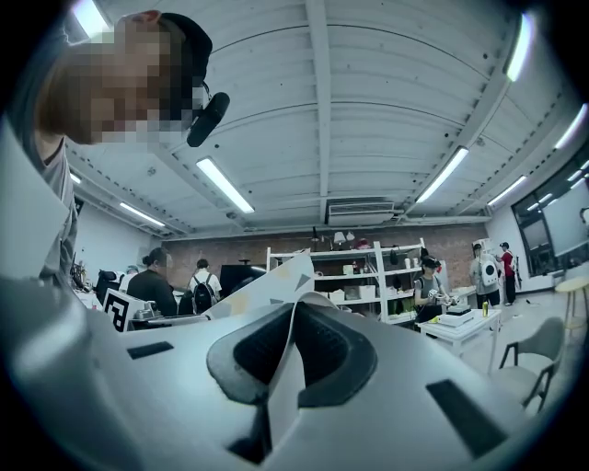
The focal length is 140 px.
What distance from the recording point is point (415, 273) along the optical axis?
2.281m

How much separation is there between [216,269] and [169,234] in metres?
2.552

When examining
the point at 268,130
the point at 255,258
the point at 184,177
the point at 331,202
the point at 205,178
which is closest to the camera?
the point at 268,130

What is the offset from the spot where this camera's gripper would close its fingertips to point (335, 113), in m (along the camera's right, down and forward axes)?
(0.409, -1.310, 1.017)

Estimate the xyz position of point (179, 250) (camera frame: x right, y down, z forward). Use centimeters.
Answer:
(-366.8, 45.8, 363.8)

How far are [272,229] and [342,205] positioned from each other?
1693 millimetres

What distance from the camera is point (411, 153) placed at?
1.422m

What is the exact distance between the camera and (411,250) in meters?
2.421

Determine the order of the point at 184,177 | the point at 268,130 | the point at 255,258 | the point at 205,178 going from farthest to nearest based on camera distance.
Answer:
the point at 255,258 > the point at 205,178 > the point at 184,177 > the point at 268,130

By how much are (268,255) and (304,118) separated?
213.8 cm

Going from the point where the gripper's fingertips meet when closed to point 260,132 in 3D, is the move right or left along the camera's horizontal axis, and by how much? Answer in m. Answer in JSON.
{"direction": "left", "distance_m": 0.388}

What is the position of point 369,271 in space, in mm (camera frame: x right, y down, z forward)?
(1392, 677, 2421)

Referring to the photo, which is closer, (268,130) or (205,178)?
(268,130)

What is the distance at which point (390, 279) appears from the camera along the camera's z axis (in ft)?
7.926

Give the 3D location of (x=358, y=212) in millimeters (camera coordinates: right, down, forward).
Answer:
(1170, -454, 2464)

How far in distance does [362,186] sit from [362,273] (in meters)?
1.564

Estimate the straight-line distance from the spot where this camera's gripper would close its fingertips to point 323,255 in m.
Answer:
2.365

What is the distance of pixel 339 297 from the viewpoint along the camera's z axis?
2.134 metres

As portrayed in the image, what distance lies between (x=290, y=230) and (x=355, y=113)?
8.375ft

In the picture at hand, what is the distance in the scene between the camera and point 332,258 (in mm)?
2734

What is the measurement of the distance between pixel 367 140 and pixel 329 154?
503mm

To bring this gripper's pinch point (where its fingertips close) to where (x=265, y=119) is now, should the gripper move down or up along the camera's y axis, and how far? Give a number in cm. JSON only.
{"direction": "up", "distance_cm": 126.8}

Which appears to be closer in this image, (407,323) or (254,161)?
(254,161)

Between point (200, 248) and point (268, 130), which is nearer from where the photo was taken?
point (268, 130)

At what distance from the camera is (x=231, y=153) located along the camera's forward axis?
154.7 centimetres

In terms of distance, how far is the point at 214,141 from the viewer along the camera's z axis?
1.343 metres

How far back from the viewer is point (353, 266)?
7.476 feet
